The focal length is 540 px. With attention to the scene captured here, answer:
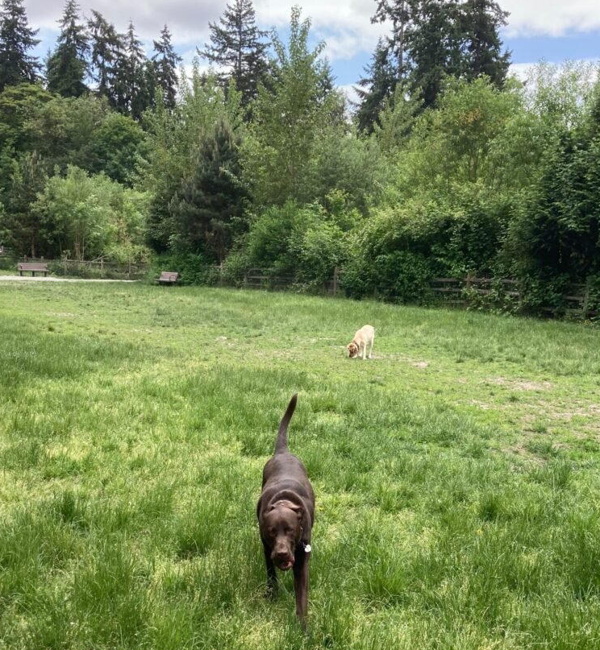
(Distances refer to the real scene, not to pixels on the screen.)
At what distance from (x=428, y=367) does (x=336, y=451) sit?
16.1ft

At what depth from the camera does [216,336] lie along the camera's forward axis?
40.9ft

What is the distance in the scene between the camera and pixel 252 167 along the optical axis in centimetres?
3005

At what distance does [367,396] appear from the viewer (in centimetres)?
713

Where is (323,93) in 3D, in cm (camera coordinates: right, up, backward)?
(139, 1362, -3095)

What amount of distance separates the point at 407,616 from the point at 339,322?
12.5m

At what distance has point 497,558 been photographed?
10.4ft

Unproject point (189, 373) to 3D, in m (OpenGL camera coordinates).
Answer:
(-1.67, -0.73, -8.12)

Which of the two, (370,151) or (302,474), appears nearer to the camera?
(302,474)

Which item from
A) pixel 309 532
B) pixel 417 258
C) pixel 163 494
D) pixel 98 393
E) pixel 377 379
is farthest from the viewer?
pixel 417 258

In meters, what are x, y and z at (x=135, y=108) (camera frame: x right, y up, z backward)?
(-20.93, 27.53, -66.66)

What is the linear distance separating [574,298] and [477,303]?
10.5ft

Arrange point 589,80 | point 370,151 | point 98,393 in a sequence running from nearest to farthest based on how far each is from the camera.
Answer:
point 98,393
point 589,80
point 370,151

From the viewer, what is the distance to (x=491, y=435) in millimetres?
5818

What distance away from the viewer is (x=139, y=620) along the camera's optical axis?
8.35 feet

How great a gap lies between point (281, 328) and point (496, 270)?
835 cm

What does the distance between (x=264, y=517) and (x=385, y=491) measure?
1.84 meters

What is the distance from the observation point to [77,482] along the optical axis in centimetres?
422

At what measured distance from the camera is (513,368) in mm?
9591

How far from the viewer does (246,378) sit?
777cm

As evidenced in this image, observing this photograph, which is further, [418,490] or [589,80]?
[589,80]

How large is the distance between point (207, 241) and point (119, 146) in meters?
33.7

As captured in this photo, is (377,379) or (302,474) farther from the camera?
(377,379)
